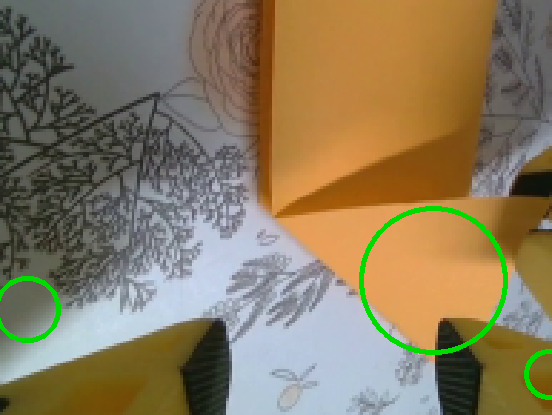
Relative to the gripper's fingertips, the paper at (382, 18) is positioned 1.5 cm to the right, 4.6 cm up and 7.3 cm forward.
